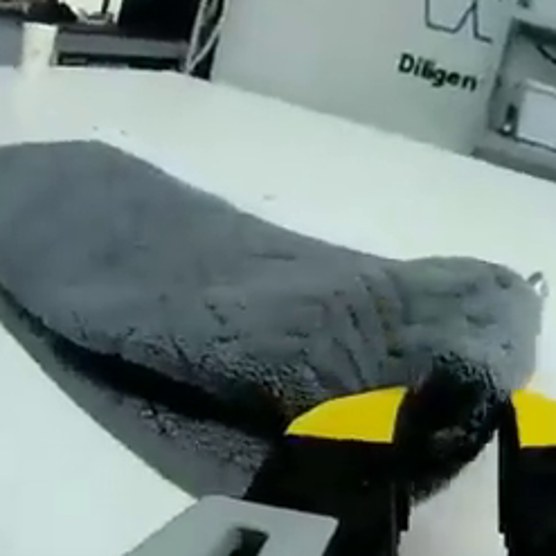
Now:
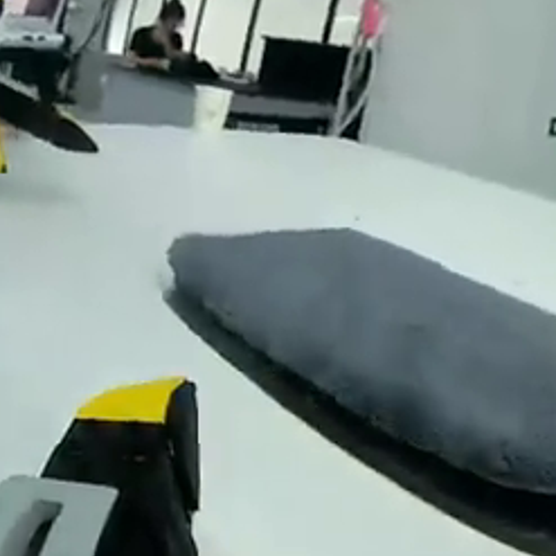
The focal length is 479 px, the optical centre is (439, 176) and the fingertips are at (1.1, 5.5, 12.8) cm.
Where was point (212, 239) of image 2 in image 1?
out of view
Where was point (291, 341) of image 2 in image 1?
out of view
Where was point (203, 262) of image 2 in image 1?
out of view
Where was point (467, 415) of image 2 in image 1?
[115, 305]
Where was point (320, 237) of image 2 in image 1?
[61, 148]
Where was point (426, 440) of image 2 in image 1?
[71, 327]
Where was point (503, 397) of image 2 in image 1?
[158, 290]
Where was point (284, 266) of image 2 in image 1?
[17, 174]
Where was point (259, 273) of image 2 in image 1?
out of view
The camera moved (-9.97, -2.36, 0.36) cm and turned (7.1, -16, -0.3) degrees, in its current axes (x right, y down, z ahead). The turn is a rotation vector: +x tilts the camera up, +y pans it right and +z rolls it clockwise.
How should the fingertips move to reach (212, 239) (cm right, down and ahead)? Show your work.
Same point in image 1: out of view, so can't triangulate
Depth ≈ 25.9 cm
Right of the camera ≈ -13.4 cm
Down from the camera ≈ 3.8 cm
From the fingertips = (right, down, depth) - fingertips = (-13.4, 3.8, 25.9) - (1.1, 5.5, 12.8) = (-14.5, -1.7, 13.1) cm
If I closed now, would that point be between the fingertips? no
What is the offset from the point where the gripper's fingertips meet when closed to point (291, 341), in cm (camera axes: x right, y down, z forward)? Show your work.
Same point in image 1: out of view, so can't triangulate
Depth ≈ 19.1 cm
Right of the camera ≈ -6.4 cm
Down from the camera ≈ 7.1 cm
From the fingertips = (right, down, depth) - fingertips = (-6.4, 7.1, 19.1) - (1.1, 5.5, 12.8) = (-7.5, 1.6, 6.3) cm
If I closed now, would that point be between the fingertips? no
